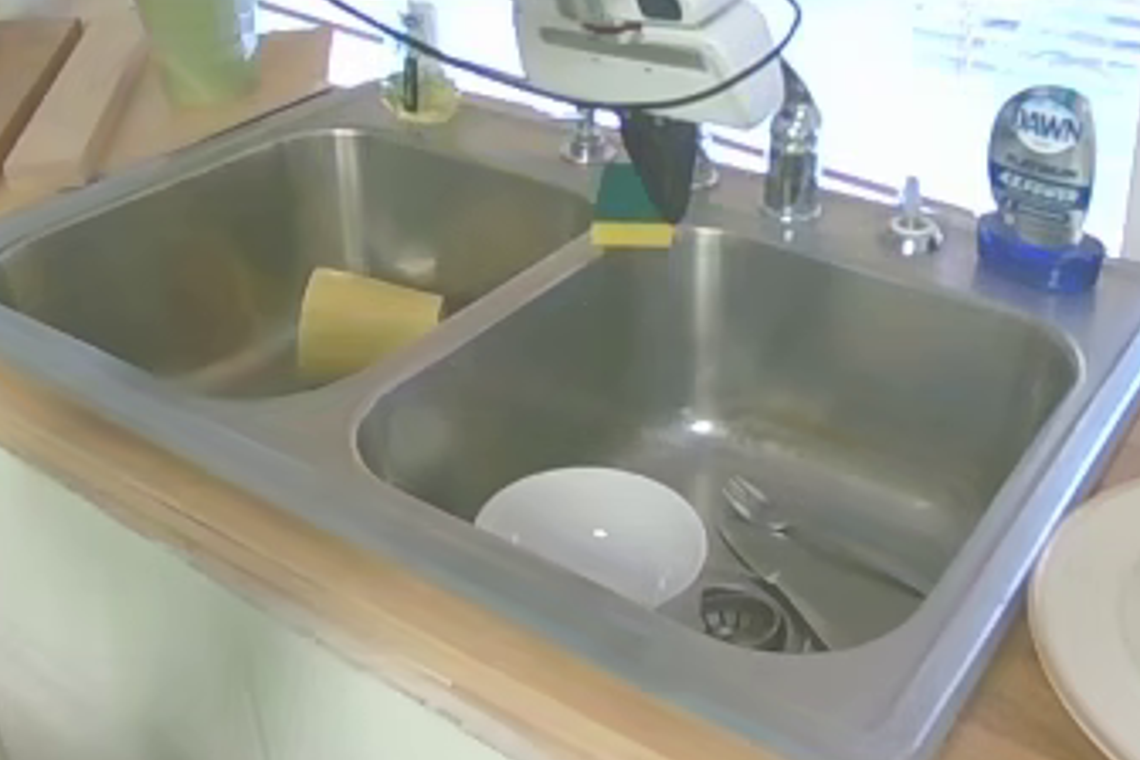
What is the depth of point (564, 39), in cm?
87.3
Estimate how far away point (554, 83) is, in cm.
90.1
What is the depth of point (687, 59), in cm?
80.5
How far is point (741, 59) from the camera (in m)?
0.78
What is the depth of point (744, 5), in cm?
79.2
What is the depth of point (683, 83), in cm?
81.5
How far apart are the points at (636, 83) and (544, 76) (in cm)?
8.7
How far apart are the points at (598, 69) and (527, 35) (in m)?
0.06
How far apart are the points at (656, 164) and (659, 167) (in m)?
0.003
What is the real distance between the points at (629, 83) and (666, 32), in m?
0.07
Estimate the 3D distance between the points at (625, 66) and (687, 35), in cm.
7.6
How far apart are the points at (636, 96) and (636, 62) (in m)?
0.03
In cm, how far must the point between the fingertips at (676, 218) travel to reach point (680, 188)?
3.4
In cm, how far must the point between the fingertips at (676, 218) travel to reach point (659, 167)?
5.2
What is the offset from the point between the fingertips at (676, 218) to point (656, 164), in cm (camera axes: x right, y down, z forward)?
-1.5, -3.7, -3.7
